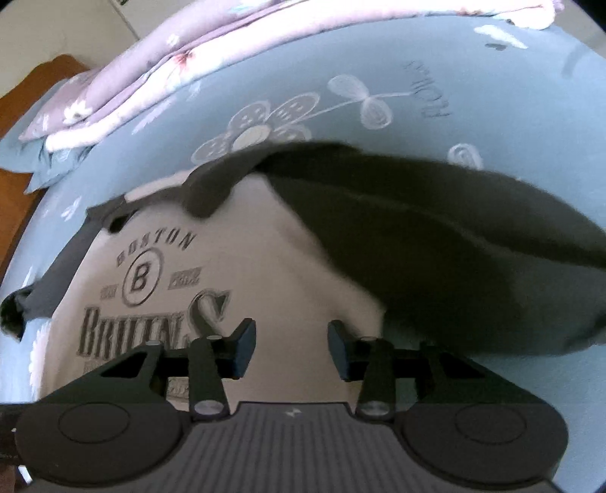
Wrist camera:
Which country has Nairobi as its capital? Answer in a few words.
Kenya
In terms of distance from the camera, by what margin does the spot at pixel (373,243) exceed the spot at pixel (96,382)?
approx. 95 mm
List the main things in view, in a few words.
Long-sleeved shirt, blue flowered sheet, pink flowered bedding, pillow, gripper
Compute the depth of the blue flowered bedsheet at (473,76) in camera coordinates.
approx. 224 mm
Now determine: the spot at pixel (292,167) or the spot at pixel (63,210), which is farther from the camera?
the spot at pixel (63,210)
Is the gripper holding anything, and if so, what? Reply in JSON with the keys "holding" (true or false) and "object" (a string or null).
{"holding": false, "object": null}
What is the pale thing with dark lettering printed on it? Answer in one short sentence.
It is a shirt with dark sleeves and a Boston Bruins print.
